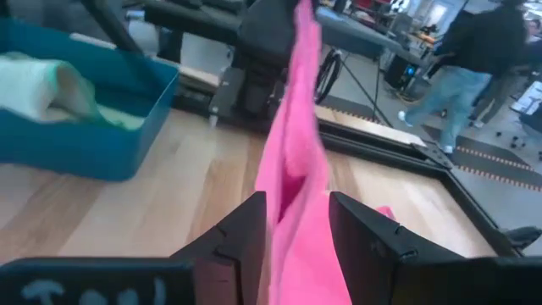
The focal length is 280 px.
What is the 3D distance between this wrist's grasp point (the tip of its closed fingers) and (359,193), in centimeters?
30.4

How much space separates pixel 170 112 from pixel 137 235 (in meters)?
0.22

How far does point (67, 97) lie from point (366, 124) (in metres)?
0.54

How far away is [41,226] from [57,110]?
0.09 m

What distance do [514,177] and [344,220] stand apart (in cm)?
389.6

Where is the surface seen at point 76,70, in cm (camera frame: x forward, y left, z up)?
(36.9, 26.5, 11.3)

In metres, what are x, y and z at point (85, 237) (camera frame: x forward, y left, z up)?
(0.220, 0.150, -0.067)

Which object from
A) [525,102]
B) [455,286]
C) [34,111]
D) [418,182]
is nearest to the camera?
[455,286]

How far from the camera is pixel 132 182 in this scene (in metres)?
0.28

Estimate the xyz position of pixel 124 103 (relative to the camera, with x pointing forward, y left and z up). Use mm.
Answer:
(379, 205, 70)

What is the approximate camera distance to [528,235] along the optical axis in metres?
0.38

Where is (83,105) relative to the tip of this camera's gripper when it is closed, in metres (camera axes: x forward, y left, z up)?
(0.115, 0.166, 0.059)

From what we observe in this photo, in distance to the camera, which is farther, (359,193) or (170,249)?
(359,193)

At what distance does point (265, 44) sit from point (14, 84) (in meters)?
0.26

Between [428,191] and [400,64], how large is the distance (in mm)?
4601

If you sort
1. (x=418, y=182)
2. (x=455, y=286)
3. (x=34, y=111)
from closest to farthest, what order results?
(x=455, y=286) < (x=34, y=111) < (x=418, y=182)

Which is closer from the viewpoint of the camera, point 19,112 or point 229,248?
point 229,248

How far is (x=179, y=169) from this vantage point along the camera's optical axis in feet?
1.04

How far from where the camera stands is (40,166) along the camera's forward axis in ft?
0.84

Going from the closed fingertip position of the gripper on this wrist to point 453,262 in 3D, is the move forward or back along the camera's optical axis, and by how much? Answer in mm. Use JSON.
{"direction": "back", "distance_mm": 66}

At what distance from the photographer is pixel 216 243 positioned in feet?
0.21

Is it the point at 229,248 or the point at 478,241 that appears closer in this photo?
the point at 229,248

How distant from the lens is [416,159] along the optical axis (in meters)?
0.49

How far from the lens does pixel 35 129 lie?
22.8cm

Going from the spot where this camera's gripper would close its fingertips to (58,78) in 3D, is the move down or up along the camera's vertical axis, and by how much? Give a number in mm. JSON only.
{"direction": "up", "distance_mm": 74}

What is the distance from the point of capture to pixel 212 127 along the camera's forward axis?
1.341 ft

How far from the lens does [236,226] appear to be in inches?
2.91
